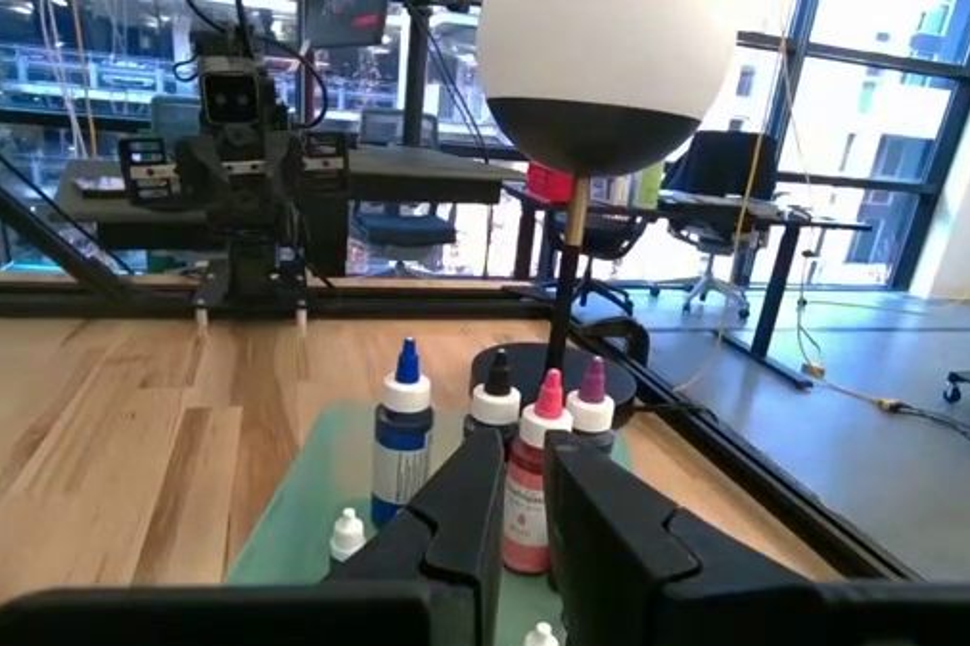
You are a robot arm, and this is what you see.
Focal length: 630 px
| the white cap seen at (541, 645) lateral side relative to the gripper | right |
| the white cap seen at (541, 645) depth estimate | 25.7 cm |
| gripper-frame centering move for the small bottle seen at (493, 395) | right: 0.4 cm, down: 9.3 cm |
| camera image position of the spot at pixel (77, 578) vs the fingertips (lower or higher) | lower |
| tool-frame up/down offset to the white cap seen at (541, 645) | down: 15.0 cm |
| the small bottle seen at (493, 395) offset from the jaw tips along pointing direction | 22.3 cm |
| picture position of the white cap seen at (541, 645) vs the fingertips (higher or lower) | lower |
